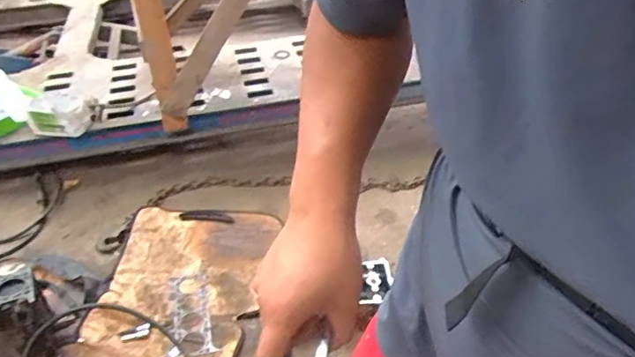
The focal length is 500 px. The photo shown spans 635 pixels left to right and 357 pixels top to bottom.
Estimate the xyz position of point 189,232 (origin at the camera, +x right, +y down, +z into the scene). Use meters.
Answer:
(-0.475, 0.201, 1.855)

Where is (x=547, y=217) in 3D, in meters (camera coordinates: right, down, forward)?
(0.119, 0.020, 0.256)

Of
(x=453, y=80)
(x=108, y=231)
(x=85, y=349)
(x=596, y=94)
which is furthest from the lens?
(x=108, y=231)

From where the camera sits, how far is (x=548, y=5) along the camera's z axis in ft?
0.729

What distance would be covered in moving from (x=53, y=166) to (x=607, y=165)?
2197mm

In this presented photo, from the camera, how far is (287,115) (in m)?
2.115

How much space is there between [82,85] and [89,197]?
1.837 feet

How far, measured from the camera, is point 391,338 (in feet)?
1.624

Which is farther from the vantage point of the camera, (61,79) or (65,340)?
(61,79)

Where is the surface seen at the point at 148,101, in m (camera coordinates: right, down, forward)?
(-0.693, -0.312, 2.090)

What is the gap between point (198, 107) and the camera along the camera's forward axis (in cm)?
203.5

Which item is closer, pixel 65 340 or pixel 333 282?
pixel 333 282

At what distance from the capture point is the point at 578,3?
0.212 metres

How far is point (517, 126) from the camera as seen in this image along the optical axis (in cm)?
25.3

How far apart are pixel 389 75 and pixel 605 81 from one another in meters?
0.241

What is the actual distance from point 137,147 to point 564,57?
2078 mm

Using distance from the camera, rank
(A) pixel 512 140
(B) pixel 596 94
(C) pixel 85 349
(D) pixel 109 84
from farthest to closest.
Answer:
(D) pixel 109 84 → (C) pixel 85 349 → (A) pixel 512 140 → (B) pixel 596 94

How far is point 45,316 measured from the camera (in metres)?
1.382

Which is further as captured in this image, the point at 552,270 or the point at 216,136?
the point at 216,136

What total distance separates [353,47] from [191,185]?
67.75 inches

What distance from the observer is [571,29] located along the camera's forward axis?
217 mm

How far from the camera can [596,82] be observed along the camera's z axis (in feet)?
0.710

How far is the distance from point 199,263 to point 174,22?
1181mm
